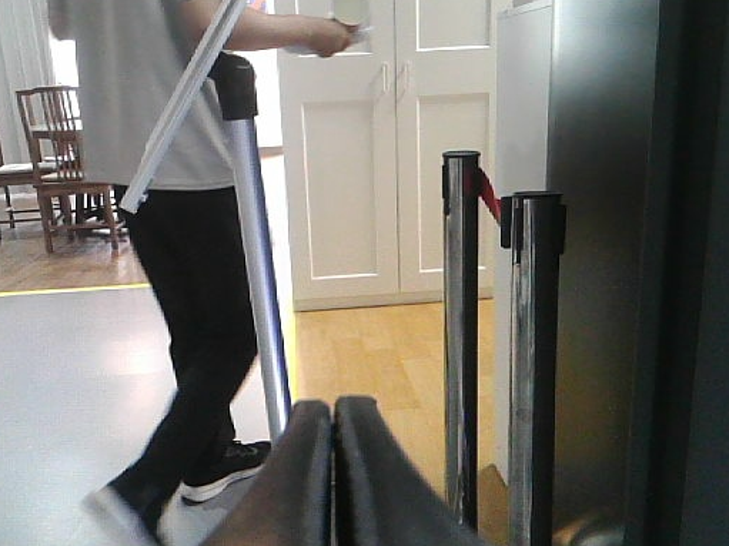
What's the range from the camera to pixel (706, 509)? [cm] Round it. approximately 36 cm
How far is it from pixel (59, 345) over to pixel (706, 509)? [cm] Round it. approximately 292 cm
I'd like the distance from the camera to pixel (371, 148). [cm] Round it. approximately 301 cm
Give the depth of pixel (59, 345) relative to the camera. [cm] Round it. approximately 289 cm
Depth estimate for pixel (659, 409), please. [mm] approximately 375 mm
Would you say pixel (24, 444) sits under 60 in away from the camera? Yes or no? no
